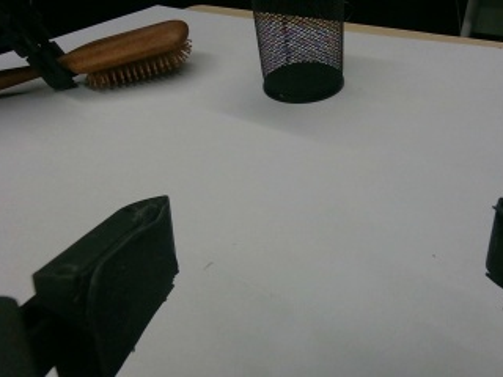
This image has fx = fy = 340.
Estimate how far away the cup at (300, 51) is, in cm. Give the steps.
Real size ≈ 7.7 cm
Edge pixels: (260, 51), (343, 51)
Size in pixels = 343 − 260 = 83 px
Depth = focal length × real size ÷ size in pixels = 340 × 7.7 ÷ 83 = 31.5 cm
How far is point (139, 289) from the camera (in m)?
0.070
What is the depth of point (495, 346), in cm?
15.0
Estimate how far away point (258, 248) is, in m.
0.200
